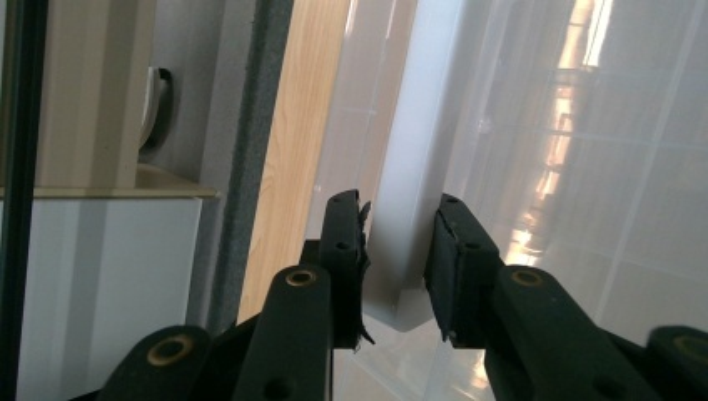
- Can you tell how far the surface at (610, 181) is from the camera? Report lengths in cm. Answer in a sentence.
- The camera is separated from the surface at (610, 181) by 25.9cm.
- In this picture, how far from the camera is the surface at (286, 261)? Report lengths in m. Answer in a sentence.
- The surface at (286, 261) lies at roughly 0.447m from the camera.
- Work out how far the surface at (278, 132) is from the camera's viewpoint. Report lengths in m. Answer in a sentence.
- From the viewpoint of this photo, the surface at (278, 132) is 0.454m away.
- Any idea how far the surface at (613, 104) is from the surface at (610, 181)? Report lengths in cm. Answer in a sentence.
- From the surface at (613, 104) to the surface at (610, 181) it is 5.5cm.
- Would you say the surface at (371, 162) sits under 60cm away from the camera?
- yes
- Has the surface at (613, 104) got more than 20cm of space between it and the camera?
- yes
